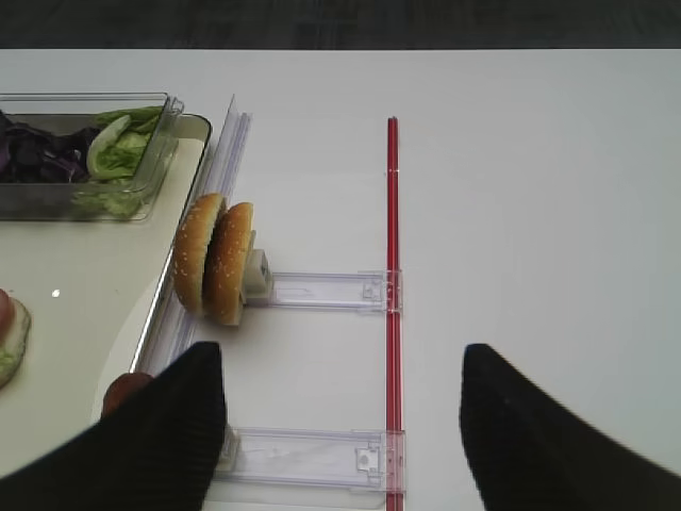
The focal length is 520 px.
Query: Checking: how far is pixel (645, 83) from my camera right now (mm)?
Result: ~593 millimetres.
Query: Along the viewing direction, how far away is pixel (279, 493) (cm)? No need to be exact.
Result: ~33 centimetres.
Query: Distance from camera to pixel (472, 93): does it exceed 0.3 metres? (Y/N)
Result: Y.
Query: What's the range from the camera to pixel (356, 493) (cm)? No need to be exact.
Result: ~33 centimetres.
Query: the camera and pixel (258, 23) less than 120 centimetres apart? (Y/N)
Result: N.
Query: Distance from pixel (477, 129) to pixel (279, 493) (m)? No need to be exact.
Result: ~0.40 metres.
